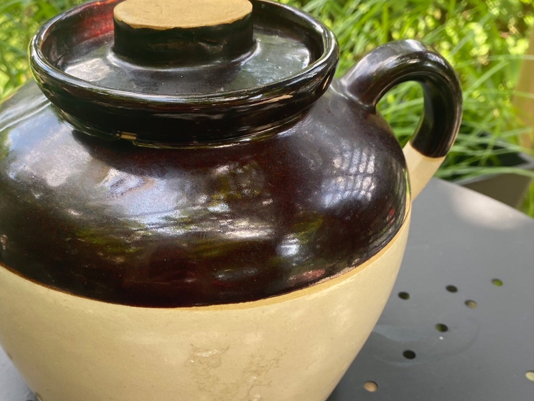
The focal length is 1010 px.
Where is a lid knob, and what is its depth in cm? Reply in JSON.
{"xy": [183, 27], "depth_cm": 37.9}
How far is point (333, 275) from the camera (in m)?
0.362
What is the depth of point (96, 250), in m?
0.350
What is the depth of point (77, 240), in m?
0.352
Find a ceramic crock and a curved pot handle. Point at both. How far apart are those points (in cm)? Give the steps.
Ceramic crock: at (195, 216), depth ≈ 34.9 cm
Curved pot handle: at (434, 99), depth ≈ 43.8 cm
Difference in the image plane ≈ 11.4 cm
Depth difference = 43.8 − 34.9 = 8.9 cm
Straight-line distance = √(difference in the image plane² + depth difference²) = √(11.4² + 8.9²) = 14.5 cm
